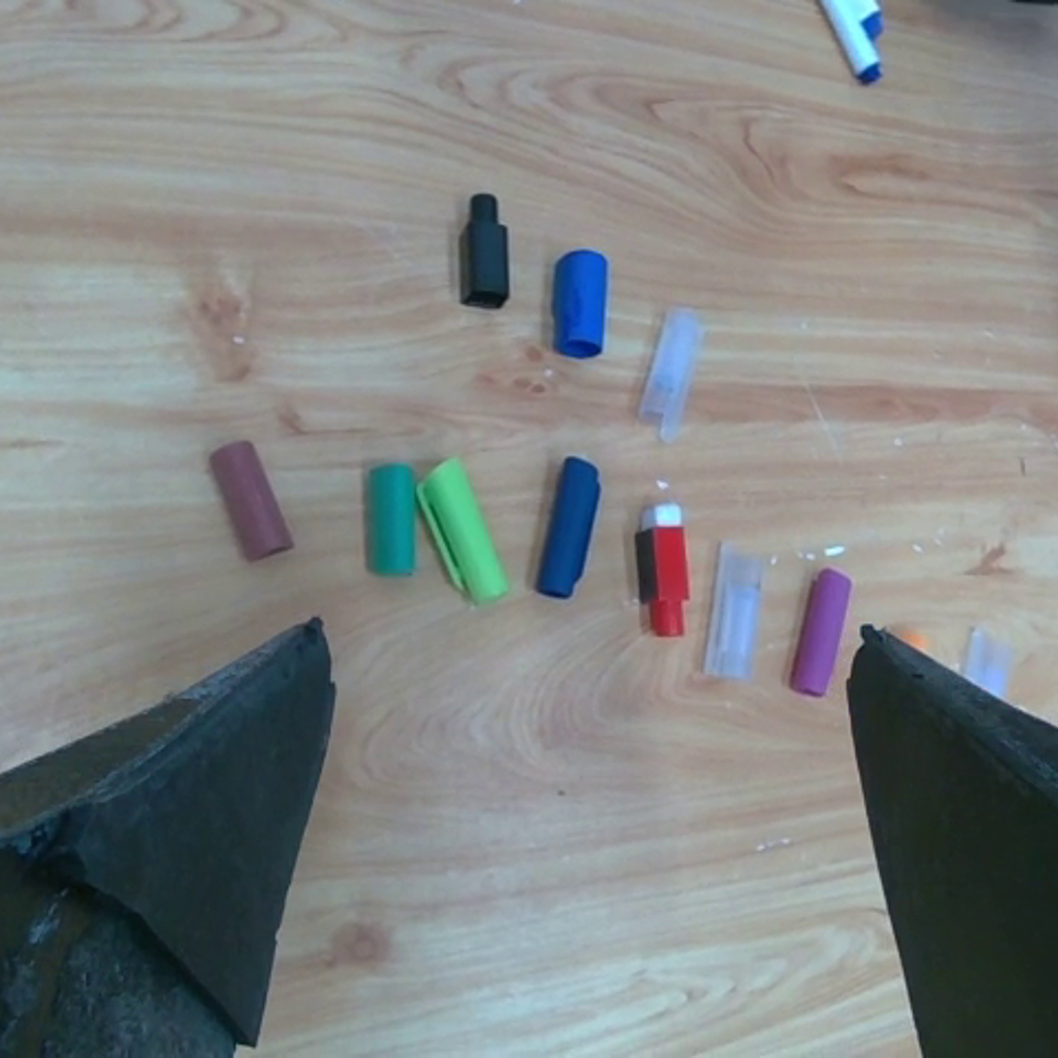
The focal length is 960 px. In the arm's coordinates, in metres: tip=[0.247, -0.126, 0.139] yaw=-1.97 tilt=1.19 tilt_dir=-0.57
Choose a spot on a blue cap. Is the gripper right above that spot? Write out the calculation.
Blue cap: at (580, 285)
Going straight down, the gripper lands at: (405, 708)
Offset right in the image ≈ 0.042 m
Offset up in the image ≈ 0.130 m
Image right, in the arm's axes = (cos(yaw), sin(yaw)) = (cos(-1.97), sin(-1.97)) = (-0.389, -0.921)
Image up, in the arm's axes = (-sin(yaw), cos(yaw)) = (0.921, -0.389)
Move = offset right × image right + offset up × image up = 0.042 × (-0.389, -0.921) + 0.130 × (0.921, -0.389) = (0.103, -0.089) m
Target = tip + move = (0.247, -0.126) + (0.103, -0.089) = (0.350, -0.215) m
Length of the move = √(0.103² + (-0.089)²) = 0.136 m
Lined up (within 0.02 m)? 0.136 ≥ 0.02, so no
